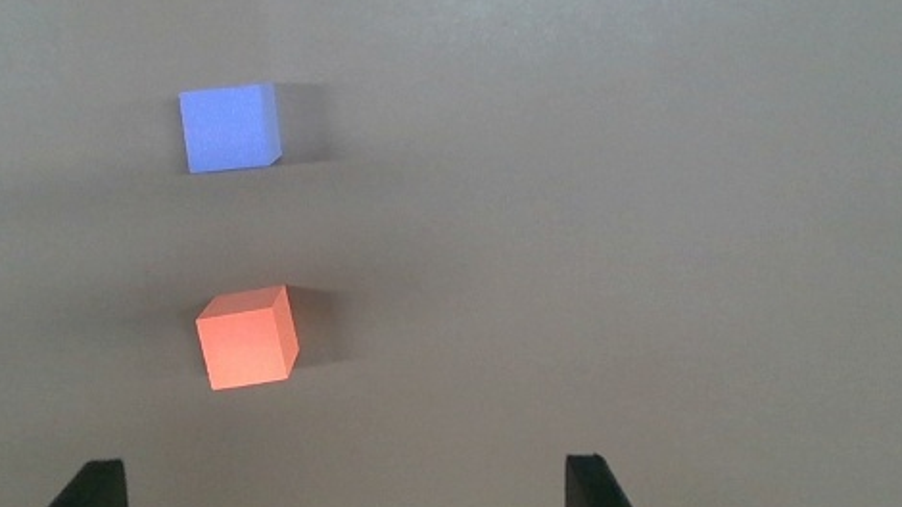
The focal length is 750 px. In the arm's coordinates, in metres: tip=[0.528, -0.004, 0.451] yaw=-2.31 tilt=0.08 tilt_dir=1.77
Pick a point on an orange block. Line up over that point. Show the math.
Orange block: at (248, 338)
Where the gripper would land: (404, 171)
Offset right in the picture ≈ -0.120 m
Offset up in the picture ≈ -0.122 m
Picture right, in the arm's axes = (cos(yaw), sin(yaw)) = (cos(-2.31), sin(-2.31)) = (-0.674, -0.739)
Picture up, in the arm's axes = (-sin(yaw), cos(yaw)) = (0.739, -0.674)
Move = offset right × picture right + offset up × picture up = -0.120 × (-0.674, -0.739) + (-0.122) × (0.739, -0.674) = (-0.009, 0.171) m
Goal = tip + move = (0.528, -0.004) + (-0.009, 0.171) = (0.519, 0.167) m
Distance to move = √((-0.009)² + 0.171²) = 0.171 m
Lined up to begin with (within 0.02 m)? 0.171 ≥ 0.02, so no
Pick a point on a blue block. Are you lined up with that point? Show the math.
Blue block: at (231, 129)
Where the gripper would land: (404, 171)
Offset right in the picture ≈ -0.123 m
Offset up in the picture ≈ 0.042 m
Picture right, in the arm's axes = (cos(yaw), sin(yaw)) = (cos(-2.31), sin(-2.31)) = (-0.674, -0.739)
Picture up, in the arm's axes = (-sin(yaw), cos(yaw)) = (0.739, -0.674)
Move = offset right × picture right + offset up × picture up = -0.123 × (-0.674, -0.739) + 0.042 × (0.739, -0.674) = (0.114, 0.063) m
Goal = tip + move = (0.528, -0.004) + (0.114, 0.063) = (0.642, 0.059) m
Distance to move = √(0.114² + 0.063²) = 0.130 m
Lined up (within 0.02 m)? 0.130 ≥ 0.02, so no
